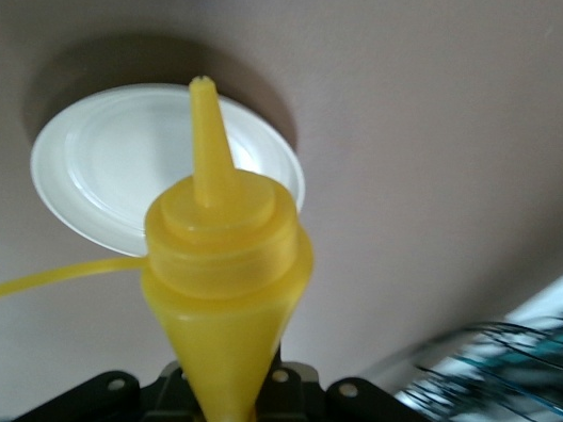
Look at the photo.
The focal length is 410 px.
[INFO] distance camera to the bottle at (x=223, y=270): 83 millimeters.
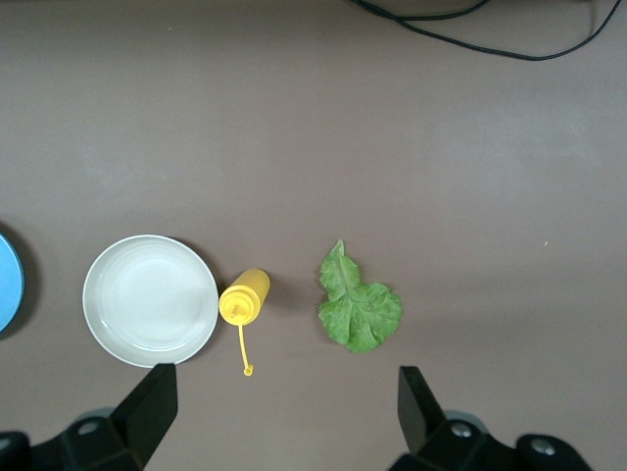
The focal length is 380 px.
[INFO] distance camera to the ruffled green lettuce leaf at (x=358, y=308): 568 millimeters.
